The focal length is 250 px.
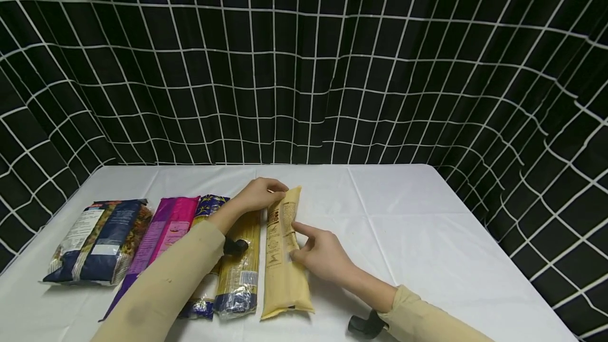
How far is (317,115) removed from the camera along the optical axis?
25.04 inches

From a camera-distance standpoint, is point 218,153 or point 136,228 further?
point 218,153

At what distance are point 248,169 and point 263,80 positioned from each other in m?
0.28

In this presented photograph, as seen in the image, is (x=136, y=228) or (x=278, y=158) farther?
(x=278, y=158)

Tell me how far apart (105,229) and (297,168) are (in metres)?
0.48

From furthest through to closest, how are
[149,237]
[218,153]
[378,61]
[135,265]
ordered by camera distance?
[218,153], [378,61], [149,237], [135,265]

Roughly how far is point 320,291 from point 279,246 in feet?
0.38

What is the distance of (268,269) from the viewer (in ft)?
1.52

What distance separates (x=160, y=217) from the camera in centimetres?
55.1

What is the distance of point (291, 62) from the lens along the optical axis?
1.855ft

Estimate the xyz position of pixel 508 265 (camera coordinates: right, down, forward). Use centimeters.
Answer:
(43.9, 20.7, 49.7)

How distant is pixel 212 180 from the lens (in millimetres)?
690

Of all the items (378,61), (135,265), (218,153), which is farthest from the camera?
(218,153)

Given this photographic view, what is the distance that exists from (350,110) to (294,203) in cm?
32.0

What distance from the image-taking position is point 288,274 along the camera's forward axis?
440mm

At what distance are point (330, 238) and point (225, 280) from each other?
0.20 m

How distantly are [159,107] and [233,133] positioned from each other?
0.629ft

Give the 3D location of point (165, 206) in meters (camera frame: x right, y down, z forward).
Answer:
(-0.293, 0.087, 0.578)

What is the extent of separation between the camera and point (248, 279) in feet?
1.46

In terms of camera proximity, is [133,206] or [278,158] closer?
[133,206]

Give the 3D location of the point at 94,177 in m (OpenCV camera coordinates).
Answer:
(-0.534, 0.016, 0.674)

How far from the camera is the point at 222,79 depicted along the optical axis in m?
0.58

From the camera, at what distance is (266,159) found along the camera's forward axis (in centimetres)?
74.2
